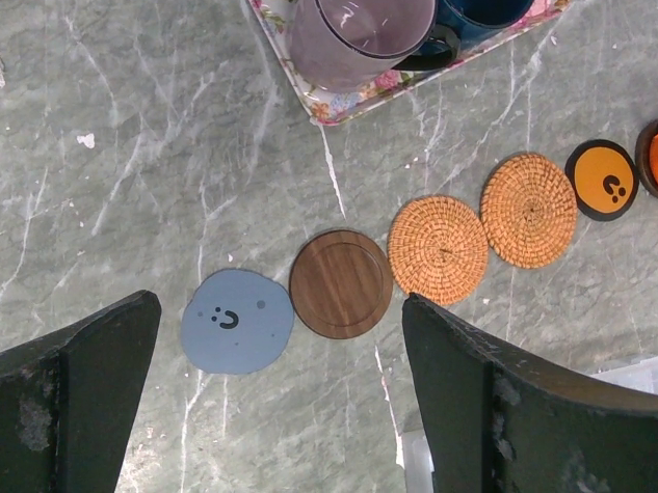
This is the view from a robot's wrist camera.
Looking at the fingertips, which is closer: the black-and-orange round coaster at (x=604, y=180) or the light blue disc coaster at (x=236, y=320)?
The light blue disc coaster
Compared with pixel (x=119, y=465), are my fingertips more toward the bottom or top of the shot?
Top
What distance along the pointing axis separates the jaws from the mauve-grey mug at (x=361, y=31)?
27.5 cm
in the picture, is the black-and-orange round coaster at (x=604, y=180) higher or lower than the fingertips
Higher
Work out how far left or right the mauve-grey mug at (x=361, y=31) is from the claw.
Right by 5.5 cm
